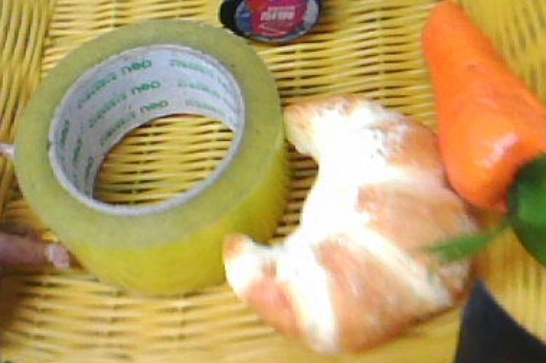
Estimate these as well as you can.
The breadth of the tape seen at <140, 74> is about 108 mm.
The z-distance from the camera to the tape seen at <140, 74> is 321 mm.
